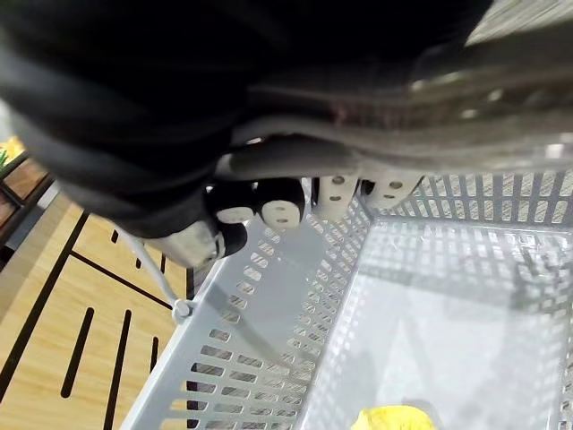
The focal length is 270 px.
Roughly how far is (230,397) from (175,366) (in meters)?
0.071

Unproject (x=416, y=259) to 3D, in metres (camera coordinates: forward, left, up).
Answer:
(0.302, -0.151, -0.038)

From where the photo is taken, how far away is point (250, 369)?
21.8 cm

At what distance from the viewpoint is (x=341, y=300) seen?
315 millimetres

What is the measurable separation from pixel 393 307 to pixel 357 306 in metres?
0.038

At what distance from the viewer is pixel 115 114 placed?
0.047 meters

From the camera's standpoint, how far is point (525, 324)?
228 millimetres

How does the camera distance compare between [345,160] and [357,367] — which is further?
[357,367]

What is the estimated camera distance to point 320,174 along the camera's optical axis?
0.073 meters

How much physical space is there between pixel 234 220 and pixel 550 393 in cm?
27.4

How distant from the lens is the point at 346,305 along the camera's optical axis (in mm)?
316

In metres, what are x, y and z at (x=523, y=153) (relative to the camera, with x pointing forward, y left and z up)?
(0.051, -0.046, 0.013)

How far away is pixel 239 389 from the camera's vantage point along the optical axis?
21.5 cm

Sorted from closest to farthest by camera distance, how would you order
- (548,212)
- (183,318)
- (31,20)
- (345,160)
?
(31,20) → (345,160) → (183,318) → (548,212)

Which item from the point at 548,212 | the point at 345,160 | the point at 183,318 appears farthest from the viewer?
the point at 548,212

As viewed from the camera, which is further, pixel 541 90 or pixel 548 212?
pixel 548 212

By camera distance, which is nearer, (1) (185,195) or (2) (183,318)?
(1) (185,195)

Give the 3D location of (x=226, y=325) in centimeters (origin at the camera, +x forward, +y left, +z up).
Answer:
(19.3, 3.8, -7.1)

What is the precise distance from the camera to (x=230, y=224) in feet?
0.332

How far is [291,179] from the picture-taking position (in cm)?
8.9

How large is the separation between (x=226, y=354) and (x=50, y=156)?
0.179m

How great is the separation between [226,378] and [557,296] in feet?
0.915

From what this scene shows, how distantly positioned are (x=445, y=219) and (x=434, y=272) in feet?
0.205
